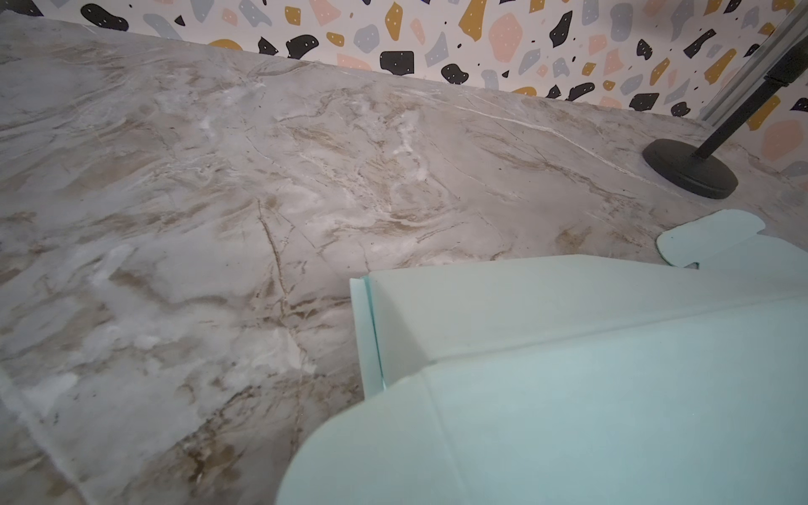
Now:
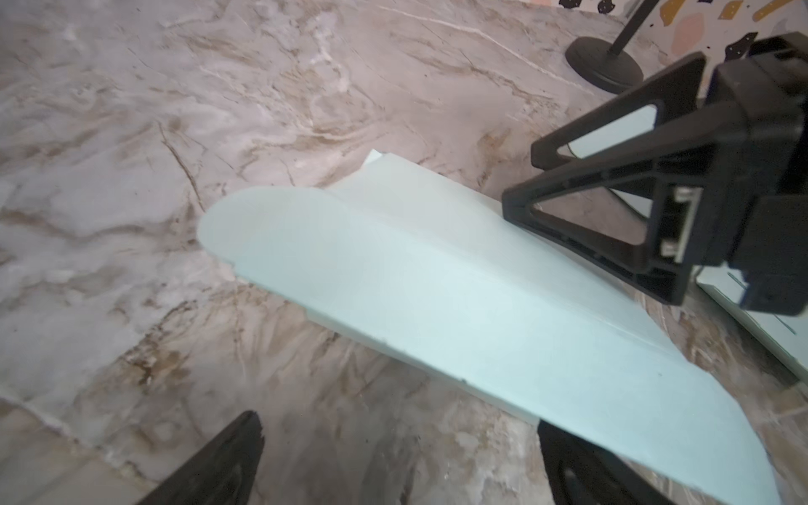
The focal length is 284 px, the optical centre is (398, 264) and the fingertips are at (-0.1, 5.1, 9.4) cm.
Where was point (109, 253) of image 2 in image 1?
[192, 323]
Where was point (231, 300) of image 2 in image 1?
[294, 392]
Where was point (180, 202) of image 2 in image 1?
[263, 277]
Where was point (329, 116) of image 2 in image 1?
[407, 202]
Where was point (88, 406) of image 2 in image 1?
[135, 500]
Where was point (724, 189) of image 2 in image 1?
out of view
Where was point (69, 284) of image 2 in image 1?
[152, 351]
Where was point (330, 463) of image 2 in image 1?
out of view
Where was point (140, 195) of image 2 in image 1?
[230, 267]
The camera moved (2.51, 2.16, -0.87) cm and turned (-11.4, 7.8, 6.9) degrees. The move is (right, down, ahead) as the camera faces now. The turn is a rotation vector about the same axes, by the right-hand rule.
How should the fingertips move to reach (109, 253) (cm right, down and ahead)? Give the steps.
In image 1: (192, 323)
Lens distortion: small, but non-square pixels can throw off triangulation
Depth ≈ 15.9 cm
Right of the camera = (x − centre x) × depth ÷ focal length = (109 − 398) × 15.9 ÷ 284 = -16.2 cm
Down from the camera = (y − centre y) × depth ÷ focal length = (253 − 264) × 15.9 ÷ 284 = -0.6 cm
Offset = (right, down, depth) − fingertips = (-16.2, -0.6, 15.9) − (-0.1, 5.1, 9.4) = (-16.1, -5.7, 6.5) cm
Between the fingers? no
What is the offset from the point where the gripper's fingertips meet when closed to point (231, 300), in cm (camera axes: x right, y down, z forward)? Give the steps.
In image 1: (294, 392)
Lens distortion: small, but non-square pixels can throw off triangulation
Depth ≈ 16.2 cm
Right of the camera ≈ -9.5 cm
Down from the camera ≈ 1.9 cm
Offset = (right, down, depth) − fingertips = (-9.5, 1.9, 16.2) − (-0.1, 5.1, 9.4) = (-9.4, -3.2, 6.8) cm
Between the fingers? no
